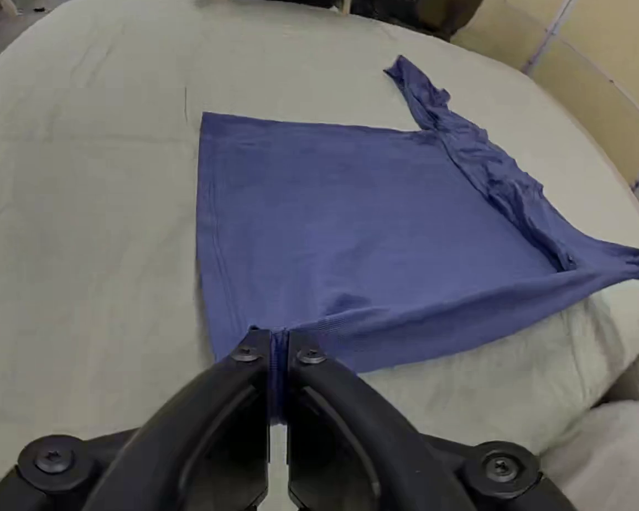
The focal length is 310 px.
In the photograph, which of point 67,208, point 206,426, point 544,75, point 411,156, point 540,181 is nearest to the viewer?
point 206,426

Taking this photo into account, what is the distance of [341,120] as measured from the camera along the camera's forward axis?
1.505ft

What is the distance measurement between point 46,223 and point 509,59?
240.8 cm

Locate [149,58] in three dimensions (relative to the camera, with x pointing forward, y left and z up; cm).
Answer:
(42.2, 30.0, 34.0)

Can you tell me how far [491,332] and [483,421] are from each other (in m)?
0.102

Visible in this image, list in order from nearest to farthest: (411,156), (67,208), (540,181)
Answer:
(67,208) < (411,156) < (540,181)

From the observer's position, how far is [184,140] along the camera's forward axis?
35.3 centimetres

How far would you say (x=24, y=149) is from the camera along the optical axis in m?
0.269

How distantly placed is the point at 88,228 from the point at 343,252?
26.4cm

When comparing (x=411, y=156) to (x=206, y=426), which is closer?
(x=206, y=426)

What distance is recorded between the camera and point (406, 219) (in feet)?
1.218

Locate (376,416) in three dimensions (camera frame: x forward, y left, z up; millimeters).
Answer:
(72, -14, -40)

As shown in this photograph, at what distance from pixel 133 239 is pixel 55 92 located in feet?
1.096

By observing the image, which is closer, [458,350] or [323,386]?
[323,386]

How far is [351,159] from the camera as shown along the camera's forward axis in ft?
1.354

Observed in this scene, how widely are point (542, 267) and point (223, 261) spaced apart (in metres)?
0.434

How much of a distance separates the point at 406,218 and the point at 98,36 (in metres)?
0.695

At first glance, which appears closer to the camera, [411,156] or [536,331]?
[536,331]

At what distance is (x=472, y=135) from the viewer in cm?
53.2

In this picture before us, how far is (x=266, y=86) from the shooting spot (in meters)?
0.457

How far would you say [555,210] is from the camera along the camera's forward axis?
1.576ft

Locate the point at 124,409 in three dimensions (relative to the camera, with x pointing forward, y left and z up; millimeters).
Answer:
(205, 149, -133)

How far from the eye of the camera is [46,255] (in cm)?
23.4
